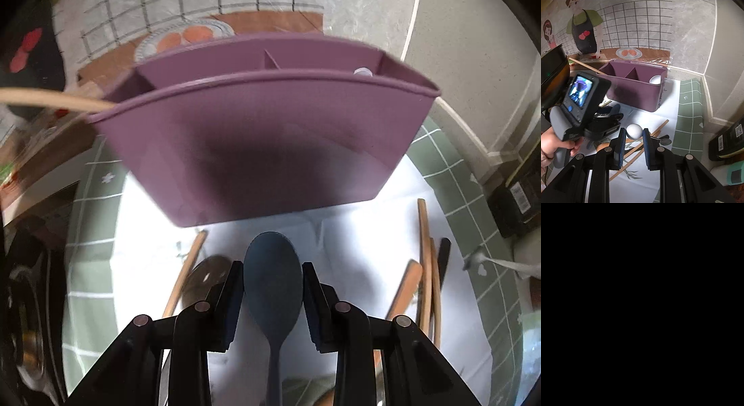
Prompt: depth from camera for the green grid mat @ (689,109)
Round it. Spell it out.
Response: Twenty-seven centimetres

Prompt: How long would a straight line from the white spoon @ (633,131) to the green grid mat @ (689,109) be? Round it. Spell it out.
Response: Twenty-two centimetres

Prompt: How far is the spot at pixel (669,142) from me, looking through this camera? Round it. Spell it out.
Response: Twenty-two centimetres

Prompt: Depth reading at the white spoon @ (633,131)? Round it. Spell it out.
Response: Eleven centimetres

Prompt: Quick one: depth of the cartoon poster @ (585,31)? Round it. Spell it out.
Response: Thirty centimetres

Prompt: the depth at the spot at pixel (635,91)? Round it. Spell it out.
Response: Twenty-four centimetres

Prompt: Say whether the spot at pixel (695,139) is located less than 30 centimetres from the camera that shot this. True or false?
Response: True

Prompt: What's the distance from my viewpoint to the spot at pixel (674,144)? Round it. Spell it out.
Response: Twenty-two centimetres

